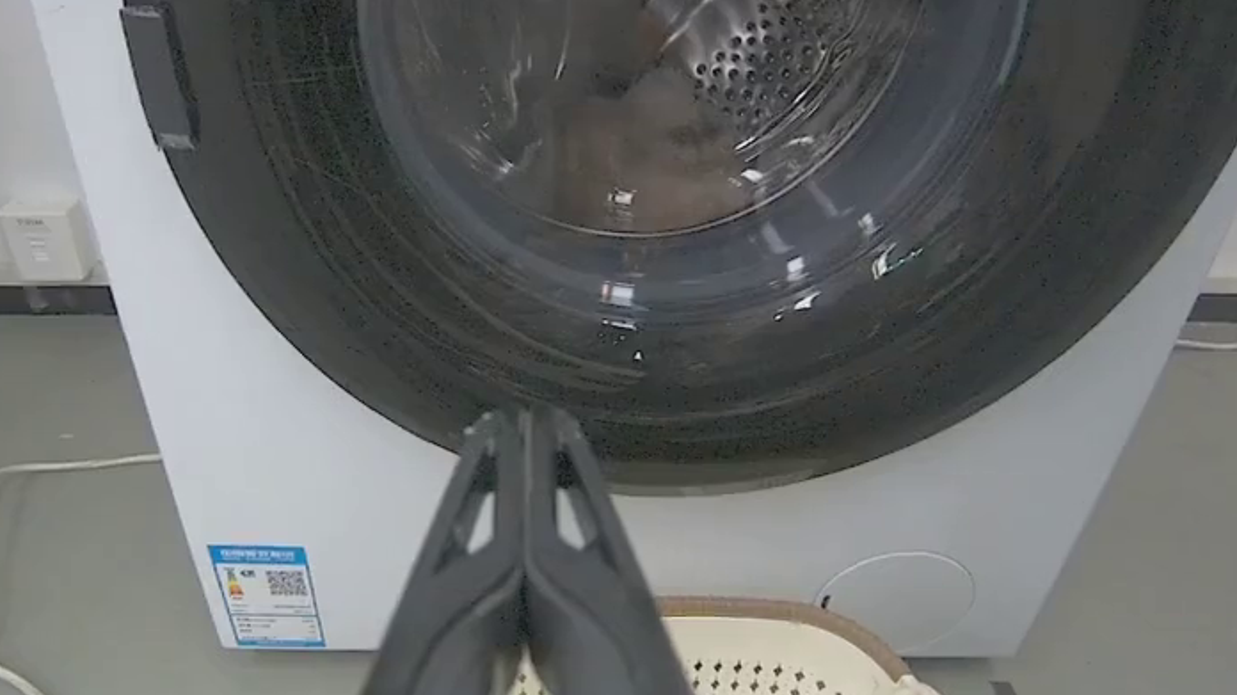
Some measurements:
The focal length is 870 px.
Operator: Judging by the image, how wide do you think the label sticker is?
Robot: 6.9 cm
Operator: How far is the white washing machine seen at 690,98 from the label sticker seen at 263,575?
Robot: 42.9 cm
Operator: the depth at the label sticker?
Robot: 61.9 cm
